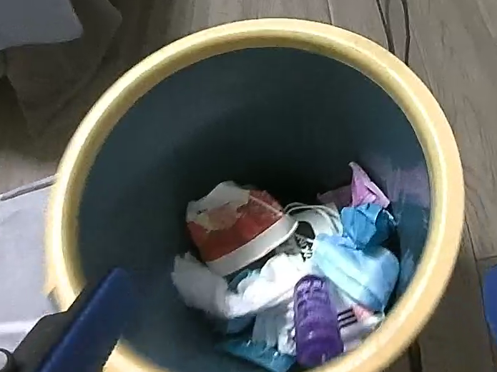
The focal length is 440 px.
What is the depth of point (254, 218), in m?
0.387
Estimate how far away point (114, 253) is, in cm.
29.3
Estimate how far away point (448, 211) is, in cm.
21.6
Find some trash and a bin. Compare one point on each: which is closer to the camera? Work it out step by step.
Trash: pixel (235, 224), depth ≈ 38.8 cm
Bin: pixel (271, 105), depth ≈ 35.1 cm
Depths: 35.1 < 38.8
Answer: bin
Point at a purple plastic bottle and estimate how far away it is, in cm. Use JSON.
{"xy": [315, 318], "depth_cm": 27.8}
